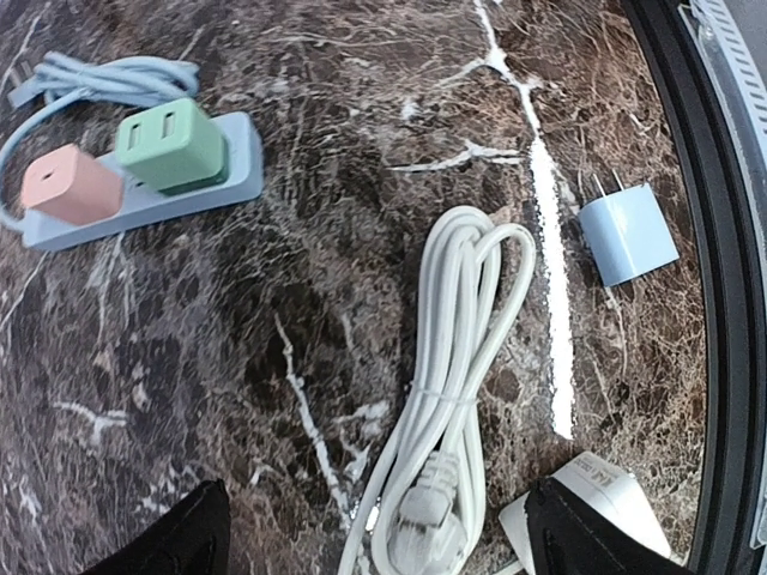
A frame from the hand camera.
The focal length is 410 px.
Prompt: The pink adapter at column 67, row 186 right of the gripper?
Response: no

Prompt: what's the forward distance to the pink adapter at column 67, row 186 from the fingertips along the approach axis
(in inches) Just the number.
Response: 3.8

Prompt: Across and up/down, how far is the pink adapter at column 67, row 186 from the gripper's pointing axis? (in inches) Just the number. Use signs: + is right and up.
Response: -5.8, 2.7

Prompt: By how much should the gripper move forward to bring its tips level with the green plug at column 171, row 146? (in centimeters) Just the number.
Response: 9.4

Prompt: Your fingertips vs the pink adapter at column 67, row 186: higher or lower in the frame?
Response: lower

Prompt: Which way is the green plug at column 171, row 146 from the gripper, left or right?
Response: left

